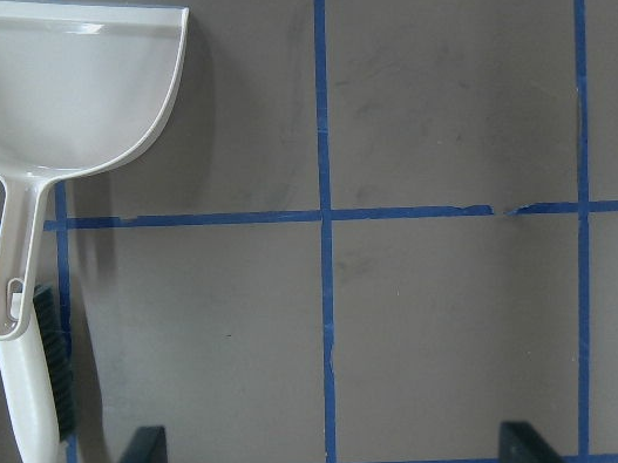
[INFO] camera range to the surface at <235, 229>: 49.8 cm
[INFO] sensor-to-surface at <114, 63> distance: 48.8 cm
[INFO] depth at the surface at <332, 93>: 49.5 cm
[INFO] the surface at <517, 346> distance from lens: 50.7 cm
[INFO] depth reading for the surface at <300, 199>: 49.8 cm
